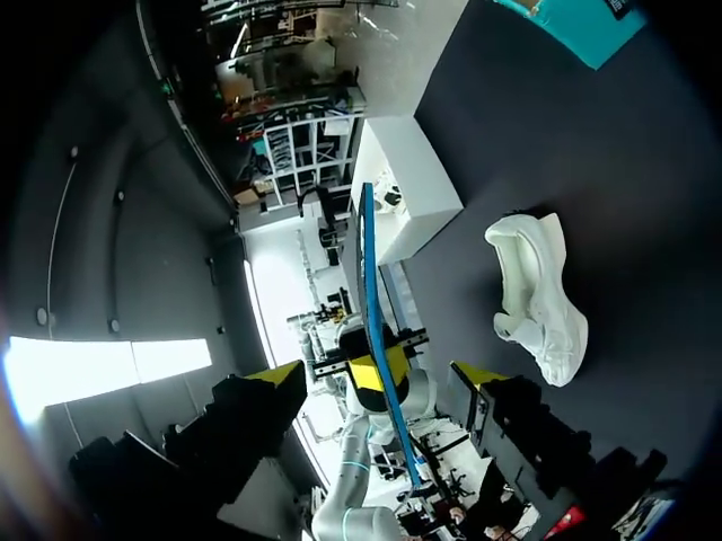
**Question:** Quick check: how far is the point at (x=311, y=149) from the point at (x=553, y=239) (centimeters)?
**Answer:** approximately 418.9cm

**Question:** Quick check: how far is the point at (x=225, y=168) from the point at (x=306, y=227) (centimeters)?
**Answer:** approximately 208.9cm

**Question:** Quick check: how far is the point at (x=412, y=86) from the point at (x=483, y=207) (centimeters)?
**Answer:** approximately 196.5cm

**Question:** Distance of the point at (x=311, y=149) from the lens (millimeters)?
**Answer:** approximately 3574mm

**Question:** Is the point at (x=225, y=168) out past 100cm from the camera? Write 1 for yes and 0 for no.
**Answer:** 1

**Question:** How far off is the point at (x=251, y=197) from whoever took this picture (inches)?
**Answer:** approximately 165.6in

